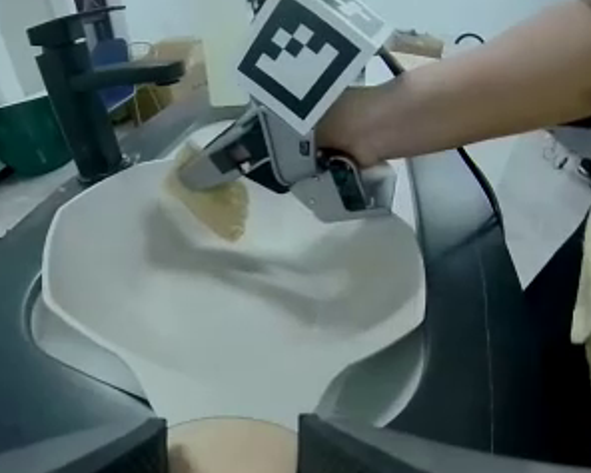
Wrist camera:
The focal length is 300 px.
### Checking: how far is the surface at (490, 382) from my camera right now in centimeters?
about 16.3 cm

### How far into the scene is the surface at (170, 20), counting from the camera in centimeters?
about 371.3 cm

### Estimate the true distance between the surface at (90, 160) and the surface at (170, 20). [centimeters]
about 485.0 cm

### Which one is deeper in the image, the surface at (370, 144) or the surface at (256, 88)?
the surface at (370, 144)

